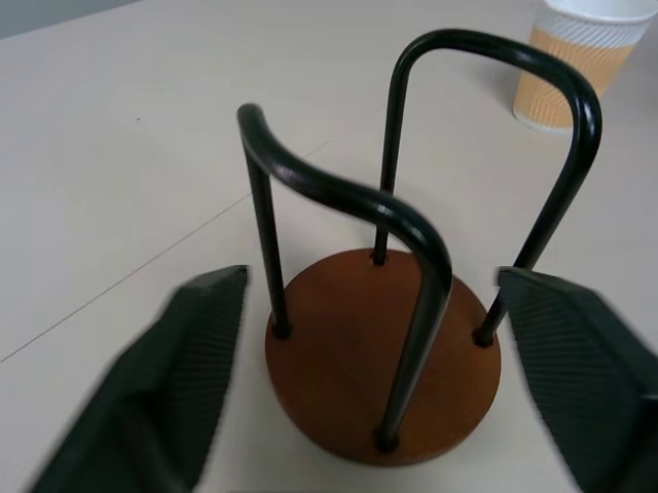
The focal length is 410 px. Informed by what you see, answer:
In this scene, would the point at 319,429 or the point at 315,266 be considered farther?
the point at 315,266

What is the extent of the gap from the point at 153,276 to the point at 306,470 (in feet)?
0.44

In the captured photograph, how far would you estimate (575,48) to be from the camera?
265mm

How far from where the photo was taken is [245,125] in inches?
3.31

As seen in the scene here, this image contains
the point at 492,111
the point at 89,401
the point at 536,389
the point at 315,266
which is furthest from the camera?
the point at 492,111

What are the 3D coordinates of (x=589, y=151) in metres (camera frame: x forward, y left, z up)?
(0.096, -0.062, 0.023)

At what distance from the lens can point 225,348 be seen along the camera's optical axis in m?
0.09

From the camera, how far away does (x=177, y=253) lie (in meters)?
0.24

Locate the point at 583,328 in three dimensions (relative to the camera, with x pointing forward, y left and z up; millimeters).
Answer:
(69, -44, -14)

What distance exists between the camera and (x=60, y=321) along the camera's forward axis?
20.8cm

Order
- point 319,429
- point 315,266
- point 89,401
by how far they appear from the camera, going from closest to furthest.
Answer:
point 89,401 < point 319,429 < point 315,266

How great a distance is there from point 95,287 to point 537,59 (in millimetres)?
229

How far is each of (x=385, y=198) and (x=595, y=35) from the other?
0.900ft

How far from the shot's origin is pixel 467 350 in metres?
0.18

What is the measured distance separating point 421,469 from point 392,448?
0.055 ft

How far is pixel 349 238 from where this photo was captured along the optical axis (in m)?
0.24

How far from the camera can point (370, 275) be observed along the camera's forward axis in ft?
0.68

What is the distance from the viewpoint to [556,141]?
0.998 feet

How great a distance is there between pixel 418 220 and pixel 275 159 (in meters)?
0.03

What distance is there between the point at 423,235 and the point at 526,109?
0.29 m

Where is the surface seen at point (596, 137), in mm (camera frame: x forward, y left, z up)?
(94, -62, 26)

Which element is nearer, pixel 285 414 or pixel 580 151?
pixel 580 151

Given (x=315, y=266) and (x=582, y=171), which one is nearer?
(x=582, y=171)
